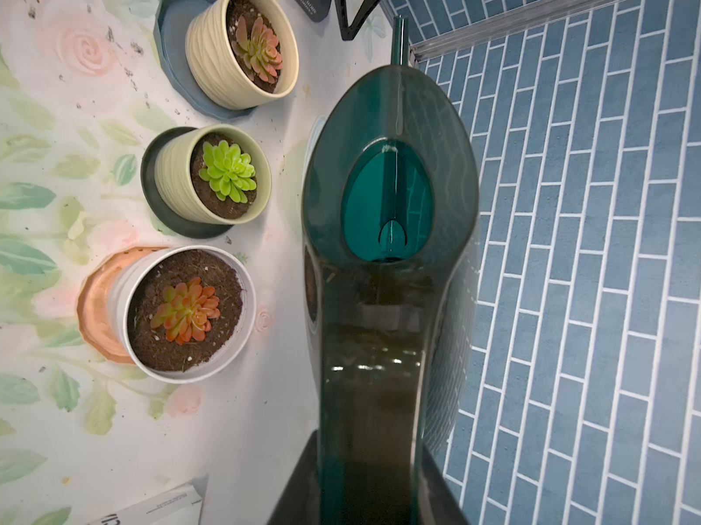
Between the surface at [567, 295] and the white pot seen at [123, 291], the one lying at greater depth is the surface at [567, 295].
Measured from the camera, the farther of the surface at [194, 69] and the surface at [559, 244] is the surface at [559, 244].
In the depth comparison of the surface at [652, 476] and the surface at [78, 173], the closer one is the surface at [78, 173].
Comparing the surface at [202, 68] and the surface at [463, 447], the more distant object is the surface at [463, 447].
The straight-line distance between the surface at [652, 476] and the white pot seen at [123, 291] is 29.0 inches.
